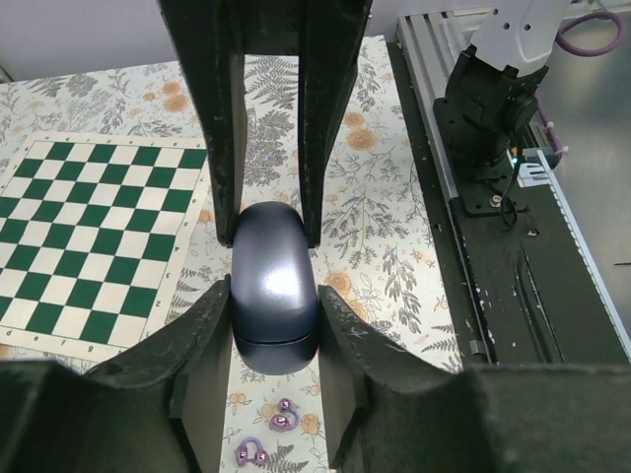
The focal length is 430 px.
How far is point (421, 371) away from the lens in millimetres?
76

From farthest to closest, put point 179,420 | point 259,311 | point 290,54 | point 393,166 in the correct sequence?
point 393,166 > point 290,54 > point 259,311 > point 179,420

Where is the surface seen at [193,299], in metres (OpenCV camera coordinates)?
(-0.143, 0.073, 0.485)

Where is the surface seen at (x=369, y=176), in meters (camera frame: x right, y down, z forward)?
(0.069, -0.078, 0.564)

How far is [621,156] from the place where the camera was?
55.4 cm

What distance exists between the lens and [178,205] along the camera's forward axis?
0.557 meters

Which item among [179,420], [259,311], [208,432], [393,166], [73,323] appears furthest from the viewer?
[393,166]

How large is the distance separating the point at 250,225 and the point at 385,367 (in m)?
0.078

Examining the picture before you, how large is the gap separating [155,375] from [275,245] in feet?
0.233

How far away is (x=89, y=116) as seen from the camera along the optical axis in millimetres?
663

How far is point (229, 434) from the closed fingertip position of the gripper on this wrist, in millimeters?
320

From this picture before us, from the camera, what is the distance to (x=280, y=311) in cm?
12.1

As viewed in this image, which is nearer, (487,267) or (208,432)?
(208,432)

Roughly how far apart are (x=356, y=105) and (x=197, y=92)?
0.543 m

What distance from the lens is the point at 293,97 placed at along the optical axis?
654 millimetres

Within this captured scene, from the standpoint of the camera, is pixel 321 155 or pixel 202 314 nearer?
pixel 202 314

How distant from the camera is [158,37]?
72.1 cm

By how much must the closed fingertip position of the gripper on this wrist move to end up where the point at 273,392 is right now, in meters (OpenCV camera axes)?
(-0.029, 0.139, 0.278)

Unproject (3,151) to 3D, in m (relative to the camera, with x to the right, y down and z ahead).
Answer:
(-0.499, -0.137, 0.635)

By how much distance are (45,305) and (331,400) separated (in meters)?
0.504

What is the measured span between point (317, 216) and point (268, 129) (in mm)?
505

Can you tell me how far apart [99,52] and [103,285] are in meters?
0.472

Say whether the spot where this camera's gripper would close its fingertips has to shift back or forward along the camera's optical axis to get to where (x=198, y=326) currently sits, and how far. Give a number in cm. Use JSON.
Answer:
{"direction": "back", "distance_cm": 4.9}

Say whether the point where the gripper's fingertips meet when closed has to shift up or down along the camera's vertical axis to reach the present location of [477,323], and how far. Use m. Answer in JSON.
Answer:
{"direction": "down", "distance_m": 0.073}

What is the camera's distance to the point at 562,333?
1.449 ft

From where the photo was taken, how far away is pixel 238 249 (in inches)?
5.47

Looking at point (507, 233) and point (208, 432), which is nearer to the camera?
point (208, 432)
